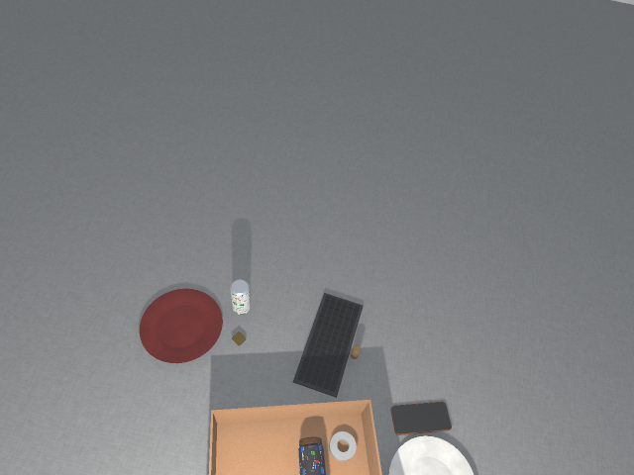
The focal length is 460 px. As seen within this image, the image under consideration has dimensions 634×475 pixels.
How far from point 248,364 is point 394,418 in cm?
43.6

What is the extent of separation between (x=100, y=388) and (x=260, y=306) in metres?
0.490

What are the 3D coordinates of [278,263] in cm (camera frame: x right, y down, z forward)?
(-12.6, 8.7, 153.9)

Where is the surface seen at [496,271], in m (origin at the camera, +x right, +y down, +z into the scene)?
(0.621, 0.118, 1.603)

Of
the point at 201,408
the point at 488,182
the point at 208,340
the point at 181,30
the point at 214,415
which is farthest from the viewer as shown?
the point at 181,30

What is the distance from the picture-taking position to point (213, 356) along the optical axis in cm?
133.7

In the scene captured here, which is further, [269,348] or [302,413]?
[269,348]

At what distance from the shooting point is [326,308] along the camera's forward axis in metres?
1.442

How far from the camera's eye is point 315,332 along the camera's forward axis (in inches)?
54.75

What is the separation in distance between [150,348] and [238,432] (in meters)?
0.347

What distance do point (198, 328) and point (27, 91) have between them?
4.316ft

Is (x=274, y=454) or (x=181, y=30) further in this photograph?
(x=181, y=30)

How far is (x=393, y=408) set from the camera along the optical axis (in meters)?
1.292

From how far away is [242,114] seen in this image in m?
1.946

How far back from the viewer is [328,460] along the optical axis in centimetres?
120.4

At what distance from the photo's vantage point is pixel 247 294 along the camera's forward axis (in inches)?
52.49

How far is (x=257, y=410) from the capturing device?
3.789 ft
